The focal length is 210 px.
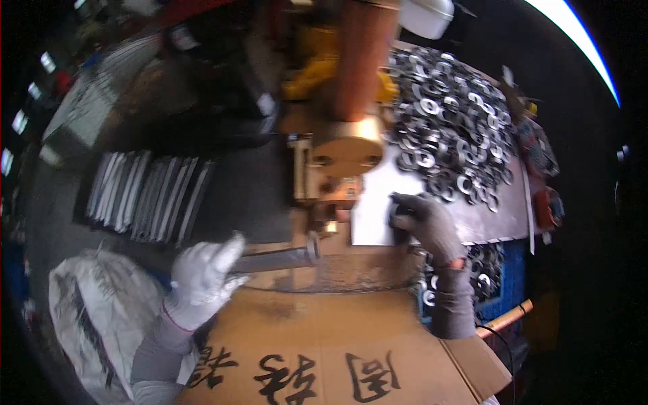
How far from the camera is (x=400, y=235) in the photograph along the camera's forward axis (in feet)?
1.412

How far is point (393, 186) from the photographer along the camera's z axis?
0.465m

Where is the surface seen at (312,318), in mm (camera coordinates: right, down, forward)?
(-5, 214, 330)

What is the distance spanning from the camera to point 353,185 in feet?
0.795

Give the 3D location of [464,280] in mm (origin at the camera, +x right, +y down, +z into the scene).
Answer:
(278, 151, 290)

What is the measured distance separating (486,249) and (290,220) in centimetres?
69.7

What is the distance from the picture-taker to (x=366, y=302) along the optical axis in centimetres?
37.4

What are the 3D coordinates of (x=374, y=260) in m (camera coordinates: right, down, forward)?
(0.128, 0.131, 0.420)

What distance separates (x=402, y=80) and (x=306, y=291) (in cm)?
63.9

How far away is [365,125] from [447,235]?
31.0cm

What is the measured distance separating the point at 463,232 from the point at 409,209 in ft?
0.786

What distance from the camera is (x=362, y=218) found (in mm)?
430

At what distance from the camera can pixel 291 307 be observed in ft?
1.169

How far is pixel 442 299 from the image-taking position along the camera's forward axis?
0.302m

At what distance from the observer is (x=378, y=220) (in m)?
0.432

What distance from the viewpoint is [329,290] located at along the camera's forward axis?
1.366 ft
